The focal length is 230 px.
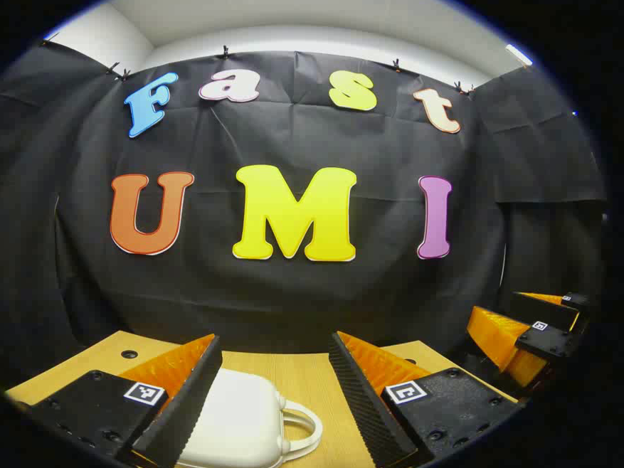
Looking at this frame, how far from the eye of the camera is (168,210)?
56.9 cm

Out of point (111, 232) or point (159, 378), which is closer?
point (159, 378)

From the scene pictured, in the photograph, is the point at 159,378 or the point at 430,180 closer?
the point at 159,378

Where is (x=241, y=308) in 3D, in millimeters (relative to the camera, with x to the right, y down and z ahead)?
(-197, 242, 595)

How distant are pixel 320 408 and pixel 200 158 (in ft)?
2.732

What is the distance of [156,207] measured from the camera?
562 mm

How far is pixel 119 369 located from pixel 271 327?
1.569 feet

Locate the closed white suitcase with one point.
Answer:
(236, 423)

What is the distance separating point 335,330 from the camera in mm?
654

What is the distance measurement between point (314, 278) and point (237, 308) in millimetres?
242

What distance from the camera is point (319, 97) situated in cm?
65.5

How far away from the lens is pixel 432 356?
0.585m

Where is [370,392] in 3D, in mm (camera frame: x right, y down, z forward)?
(26, 71, 68)

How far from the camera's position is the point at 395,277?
688 millimetres

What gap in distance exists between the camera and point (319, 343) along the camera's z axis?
64.5 cm

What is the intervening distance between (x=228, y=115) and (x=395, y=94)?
0.644 metres

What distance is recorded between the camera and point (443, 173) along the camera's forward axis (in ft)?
2.383
